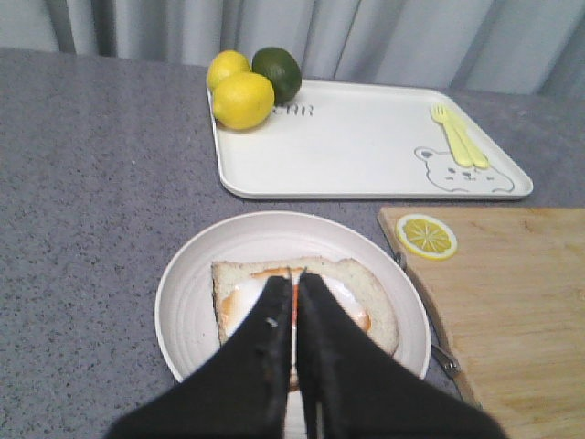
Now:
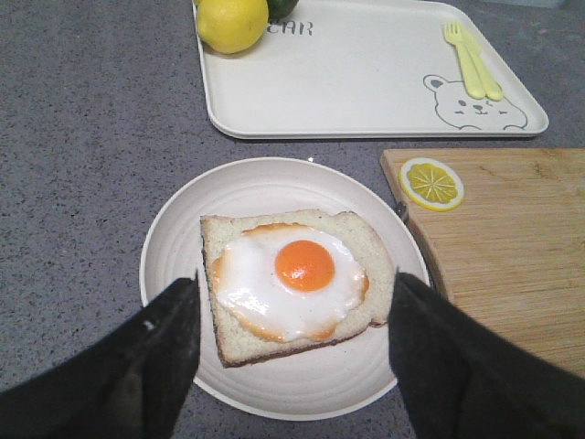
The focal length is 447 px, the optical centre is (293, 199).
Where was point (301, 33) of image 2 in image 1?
[303, 114]
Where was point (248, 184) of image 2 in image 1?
[255, 235]
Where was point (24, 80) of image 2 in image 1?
[56, 150]
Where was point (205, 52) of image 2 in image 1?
[218, 128]
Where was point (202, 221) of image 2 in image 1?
[213, 266]
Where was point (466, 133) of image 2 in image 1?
[457, 196]
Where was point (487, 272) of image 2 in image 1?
[484, 315]
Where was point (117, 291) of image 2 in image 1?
[131, 330]
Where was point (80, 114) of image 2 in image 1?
[105, 178]
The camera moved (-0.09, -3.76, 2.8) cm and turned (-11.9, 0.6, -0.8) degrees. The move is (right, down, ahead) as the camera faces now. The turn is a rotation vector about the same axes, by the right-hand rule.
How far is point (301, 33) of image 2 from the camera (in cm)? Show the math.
In image 1: (303, 114)
Lens distortion: small
With the camera's turn undone = (303, 114) rotated by (11.9, -0.6, 0.8) degrees = (301, 12)
Parallax in y = 12 - 33 = -21 px
Pixels from centre = 12 - 199 = -187 px
Depth = (focal length * move down - pixels from centre * move ahead) / parallax = (447 * (-3.76) - (-187) * 2.8) / (-21) = (-1680.72 - (-523.6)) / (-21) = -1157.12 / (-21) = 55.1 cm
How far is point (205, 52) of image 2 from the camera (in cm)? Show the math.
In image 1: (218, 128)
Lens distortion: small
With the camera's turn undone = (218, 128) rotated by (11.9, -0.6, 0.8) degrees = (210, 27)
Parallax in y = 27 - 52 = -25 px
Pixels from centre = 27 - 199 = -172 px
Depth = (focal length * move down - pixels from centre * move ahead) / parallax = (447 * (-3.76) - (-172) * 2.8) / (-25) = (-1680.72 - (-481.6)) / (-25) = -1199.12 / (-25) = 48.0 cm
